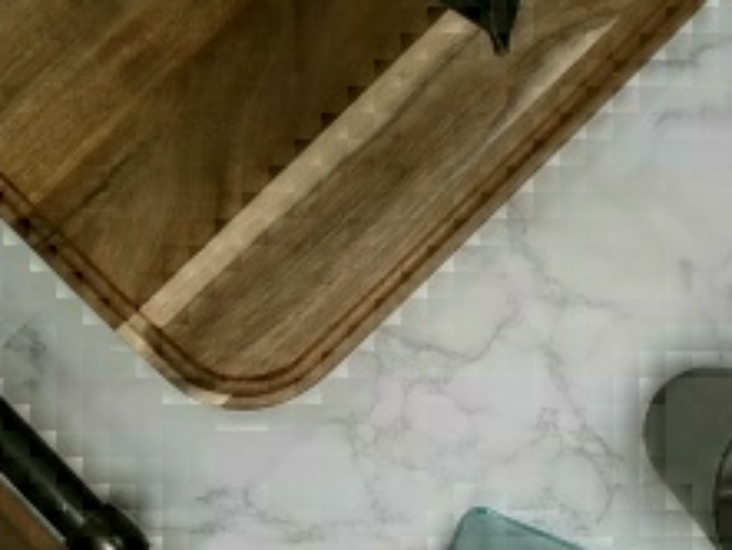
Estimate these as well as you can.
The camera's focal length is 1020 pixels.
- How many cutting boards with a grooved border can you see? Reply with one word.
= One
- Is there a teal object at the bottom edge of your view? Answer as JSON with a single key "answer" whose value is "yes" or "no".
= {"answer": "yes"}
- Estimate how far from the lens point (664, 77) is. (Unit: cm) Number only.
= 52.4
- the depth at the marble counter near (601, 296)? (Unit: cm) Number only.
= 52.6
- How far into the scene is the cutting board near (286, 97), counting from the camera? (Unit: cm) Number only.
= 51.8
- Please tell me the depth of point (24, 164) as seen from the camera. (Unit: cm) Number only.
= 52.7
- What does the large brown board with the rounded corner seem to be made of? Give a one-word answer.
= Wood
